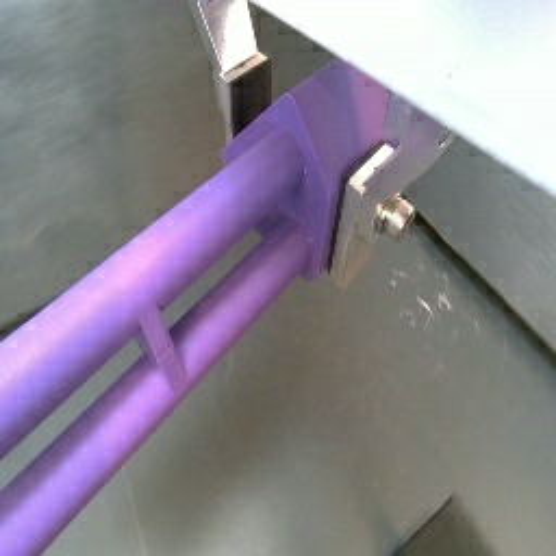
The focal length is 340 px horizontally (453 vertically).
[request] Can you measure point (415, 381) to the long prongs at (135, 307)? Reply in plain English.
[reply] Looks like 183mm.
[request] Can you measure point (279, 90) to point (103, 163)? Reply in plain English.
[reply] Looks like 145mm.
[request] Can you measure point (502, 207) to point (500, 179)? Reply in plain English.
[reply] Looks like 16mm.
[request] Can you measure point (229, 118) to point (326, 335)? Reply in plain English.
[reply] Looks like 126mm.
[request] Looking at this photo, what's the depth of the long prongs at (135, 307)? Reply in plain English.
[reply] It's about 89mm away.
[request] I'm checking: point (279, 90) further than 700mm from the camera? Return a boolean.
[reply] False
